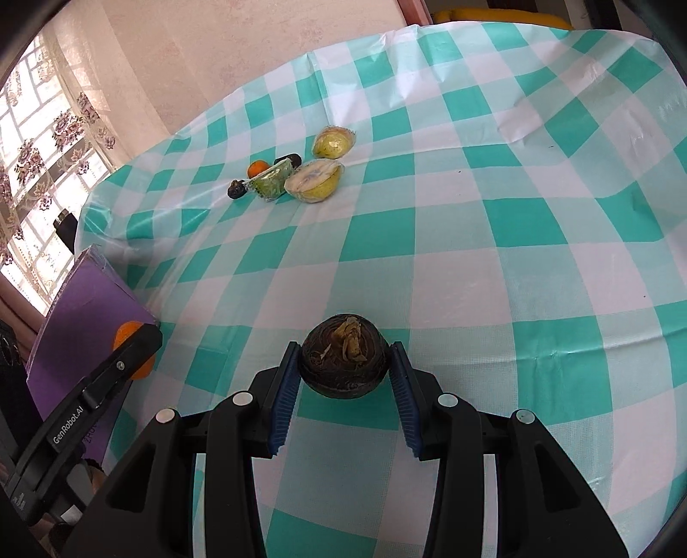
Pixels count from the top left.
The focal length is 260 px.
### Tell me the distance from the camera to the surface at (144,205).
around 37.7 cm

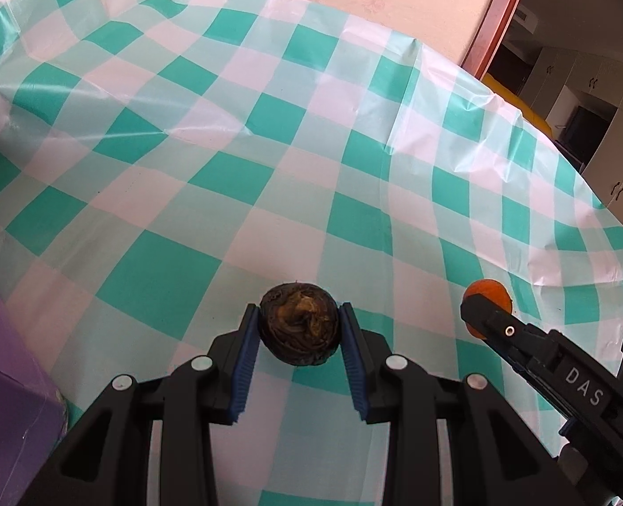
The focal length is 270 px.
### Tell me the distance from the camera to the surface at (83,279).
around 11.6 cm

